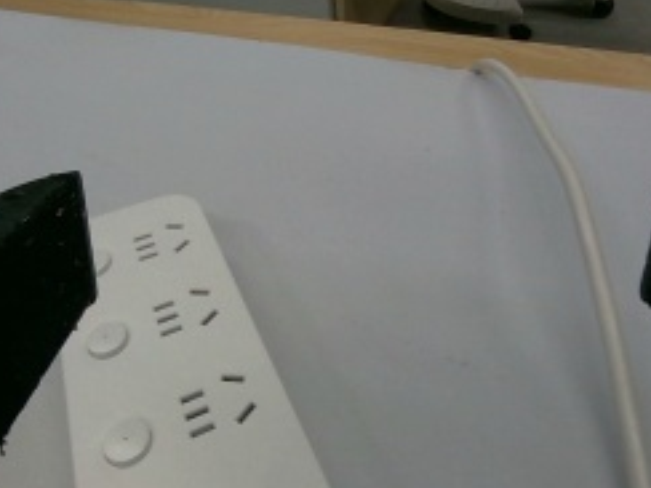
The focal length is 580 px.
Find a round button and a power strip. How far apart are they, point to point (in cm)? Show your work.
Round button: pixel (129, 438), depth: about 17.4 cm
Power strip: pixel (185, 422), depth: about 17.8 cm
Gap in the image plane: about 1.6 cm
Depth gap = 17.8 - 17.4 = 0.4 cm
Total distance = sqrt(gap in the image plane^2 + depth gap^2) = sqrt(1.6^2 + 0.4^2) = 1.6 cm
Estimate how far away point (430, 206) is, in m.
0.296
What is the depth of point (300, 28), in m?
0.516
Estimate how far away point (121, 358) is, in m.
0.199
